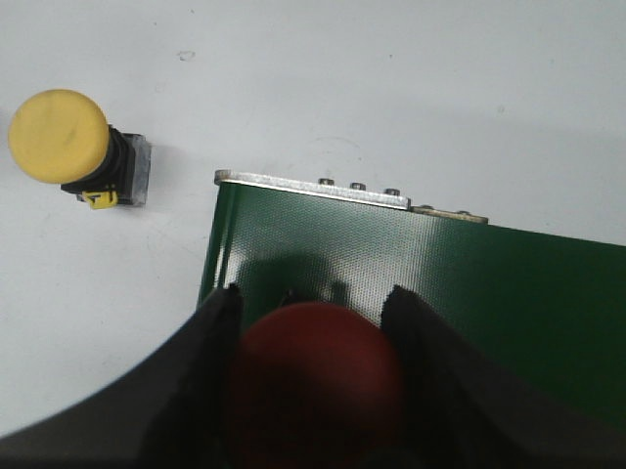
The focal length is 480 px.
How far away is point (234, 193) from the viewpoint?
19.3cm

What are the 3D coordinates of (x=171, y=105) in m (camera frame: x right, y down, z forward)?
(-0.079, -0.060, 0.269)

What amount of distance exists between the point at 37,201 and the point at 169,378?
221mm

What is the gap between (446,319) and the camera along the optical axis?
0.190 metres

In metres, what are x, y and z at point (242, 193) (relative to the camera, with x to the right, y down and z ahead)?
(-0.029, -0.008, 0.193)

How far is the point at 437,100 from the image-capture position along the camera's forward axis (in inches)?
10.89

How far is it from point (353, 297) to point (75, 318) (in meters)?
0.153

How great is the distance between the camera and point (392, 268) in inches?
7.57

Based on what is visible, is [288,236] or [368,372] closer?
[368,372]

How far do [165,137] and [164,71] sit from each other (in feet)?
0.126

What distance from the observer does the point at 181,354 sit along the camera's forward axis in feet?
0.289

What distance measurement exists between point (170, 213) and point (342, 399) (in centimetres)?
18.4

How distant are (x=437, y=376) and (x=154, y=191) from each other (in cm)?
20.9

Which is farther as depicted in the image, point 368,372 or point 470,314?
point 470,314

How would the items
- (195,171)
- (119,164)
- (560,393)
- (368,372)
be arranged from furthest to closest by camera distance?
1. (195,171)
2. (119,164)
3. (560,393)
4. (368,372)

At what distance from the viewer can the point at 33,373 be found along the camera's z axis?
24.6 cm

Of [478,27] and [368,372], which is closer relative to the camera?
[368,372]

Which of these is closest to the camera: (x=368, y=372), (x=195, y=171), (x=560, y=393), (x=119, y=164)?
(x=368, y=372)

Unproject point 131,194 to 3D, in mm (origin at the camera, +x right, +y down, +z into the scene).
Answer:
(-90, -9, 237)

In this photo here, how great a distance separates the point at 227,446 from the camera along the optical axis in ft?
0.334

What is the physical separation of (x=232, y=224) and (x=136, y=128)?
0.112 metres

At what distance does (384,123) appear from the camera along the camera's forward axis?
0.897 feet

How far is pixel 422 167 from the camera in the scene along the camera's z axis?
0.888ft
